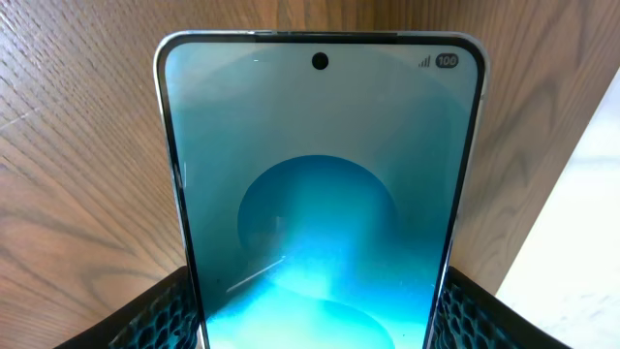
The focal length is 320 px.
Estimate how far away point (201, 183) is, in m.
0.076
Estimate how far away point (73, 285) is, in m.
0.284
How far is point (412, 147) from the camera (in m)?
0.072
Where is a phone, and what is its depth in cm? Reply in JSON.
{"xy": [320, 120], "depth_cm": 7.0}
